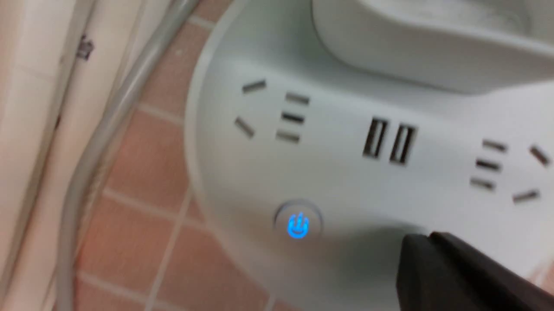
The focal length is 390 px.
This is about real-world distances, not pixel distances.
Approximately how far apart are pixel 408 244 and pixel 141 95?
114mm

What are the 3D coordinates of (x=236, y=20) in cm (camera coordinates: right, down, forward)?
(-1.3, -4.7, 13.1)

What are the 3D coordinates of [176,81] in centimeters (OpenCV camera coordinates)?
(-4.1, -3.1, 15.8)

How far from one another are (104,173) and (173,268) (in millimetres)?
50

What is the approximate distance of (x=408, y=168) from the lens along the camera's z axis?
13.4 cm

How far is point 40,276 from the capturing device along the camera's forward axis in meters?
0.163

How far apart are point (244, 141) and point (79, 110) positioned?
2.69 inches

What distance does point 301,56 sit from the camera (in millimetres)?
131

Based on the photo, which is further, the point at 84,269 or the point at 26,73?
the point at 84,269

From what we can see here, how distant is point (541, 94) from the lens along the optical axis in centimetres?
13.0

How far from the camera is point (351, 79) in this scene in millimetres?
131

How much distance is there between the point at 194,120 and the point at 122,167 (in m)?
0.049

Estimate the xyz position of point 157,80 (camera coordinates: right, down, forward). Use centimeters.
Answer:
(-4.8, -3.2, 15.7)

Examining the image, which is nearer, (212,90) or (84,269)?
(212,90)

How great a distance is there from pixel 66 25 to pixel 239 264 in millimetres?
101

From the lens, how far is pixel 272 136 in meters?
0.134

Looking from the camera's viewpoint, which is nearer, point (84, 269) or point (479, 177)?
point (479, 177)

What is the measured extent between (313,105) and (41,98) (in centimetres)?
9.4

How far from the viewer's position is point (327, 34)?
119 mm

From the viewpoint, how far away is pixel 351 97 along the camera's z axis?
0.432 ft

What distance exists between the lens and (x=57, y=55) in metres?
0.134
